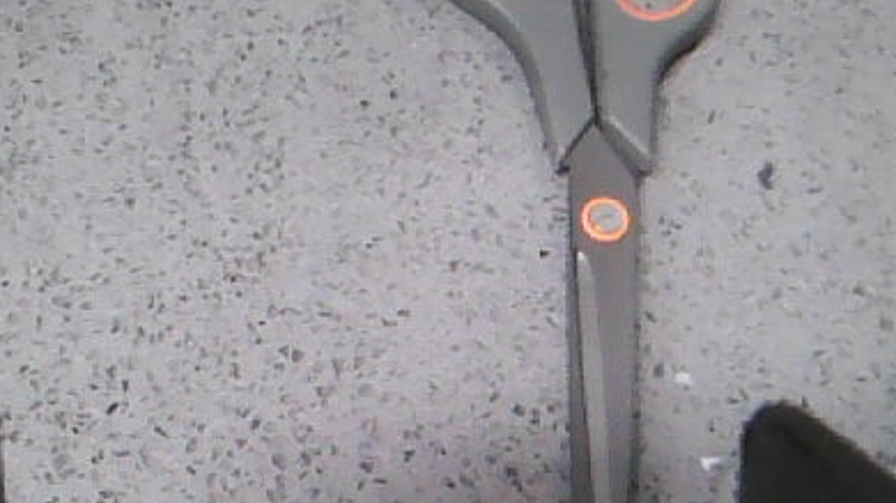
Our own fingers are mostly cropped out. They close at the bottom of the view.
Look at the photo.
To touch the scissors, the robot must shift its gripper 2 inches right, 0 inches up and 7 inches forward.
